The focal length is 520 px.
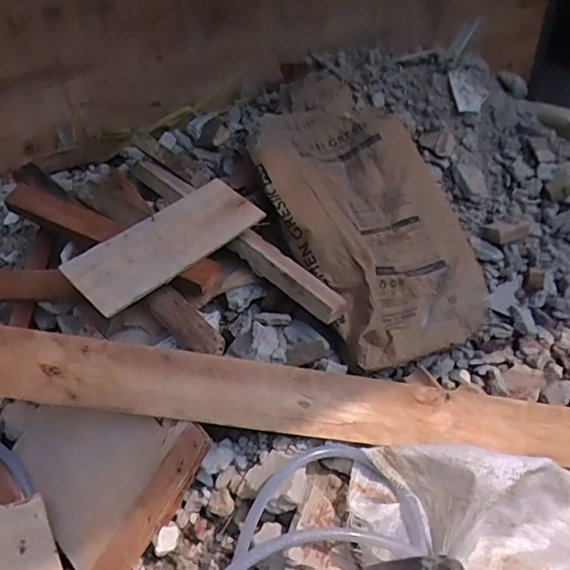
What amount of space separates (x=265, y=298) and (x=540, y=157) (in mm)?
775

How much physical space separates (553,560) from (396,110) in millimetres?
974

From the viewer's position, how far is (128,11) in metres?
1.323

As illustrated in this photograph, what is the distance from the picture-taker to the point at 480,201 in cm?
123.1

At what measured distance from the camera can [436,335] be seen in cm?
102.7

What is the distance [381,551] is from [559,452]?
0.397m

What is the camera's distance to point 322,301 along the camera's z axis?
0.940m

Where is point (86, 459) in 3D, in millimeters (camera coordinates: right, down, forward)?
(-336, 295, 881)

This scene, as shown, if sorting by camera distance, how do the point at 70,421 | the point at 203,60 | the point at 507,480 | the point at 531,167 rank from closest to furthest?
1. the point at 507,480
2. the point at 70,421
3. the point at 531,167
4. the point at 203,60

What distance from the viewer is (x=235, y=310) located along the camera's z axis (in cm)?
101.9

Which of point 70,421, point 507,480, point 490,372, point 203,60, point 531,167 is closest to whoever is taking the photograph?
point 507,480

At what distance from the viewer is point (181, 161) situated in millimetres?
1132

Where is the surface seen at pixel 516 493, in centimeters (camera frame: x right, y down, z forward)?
(37.7, 33.9, 84.6)

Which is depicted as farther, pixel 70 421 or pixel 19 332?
pixel 70 421

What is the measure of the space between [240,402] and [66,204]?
510mm

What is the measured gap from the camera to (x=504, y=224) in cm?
116.5

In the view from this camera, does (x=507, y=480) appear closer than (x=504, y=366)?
Yes

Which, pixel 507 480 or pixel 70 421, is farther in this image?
pixel 70 421

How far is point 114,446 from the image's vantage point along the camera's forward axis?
2.842 ft

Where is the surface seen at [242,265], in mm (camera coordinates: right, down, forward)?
(-83, -39, 1012)

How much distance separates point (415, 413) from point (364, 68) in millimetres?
869

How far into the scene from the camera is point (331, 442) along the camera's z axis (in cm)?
86.3

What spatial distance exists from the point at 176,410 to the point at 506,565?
60.4 centimetres
